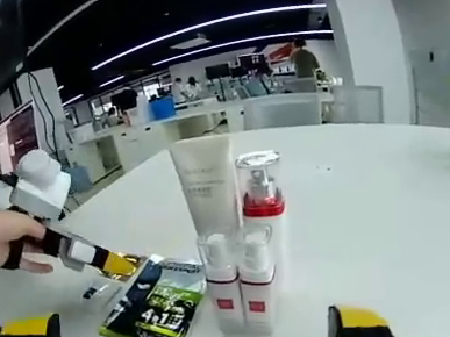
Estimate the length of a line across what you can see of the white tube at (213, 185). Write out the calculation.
Physical size ≈ 5.0 cm
Edges: (182, 190), (235, 183)
Apparent size = sqrt((235 - 182)^2 + (190 - 183)^2) = 53 px
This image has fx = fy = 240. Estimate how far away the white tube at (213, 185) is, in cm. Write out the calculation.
Depth = focal length * physical size / apparent size = 240 * 5.0 / 53 = 22.6 cm
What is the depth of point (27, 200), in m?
0.231
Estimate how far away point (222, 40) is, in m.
4.670
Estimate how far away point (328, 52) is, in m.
4.091
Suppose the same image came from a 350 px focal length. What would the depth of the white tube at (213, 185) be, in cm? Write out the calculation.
Depth = focal length * physical size / apparent size = 350 * 5.0 / 53 = 33.0 cm
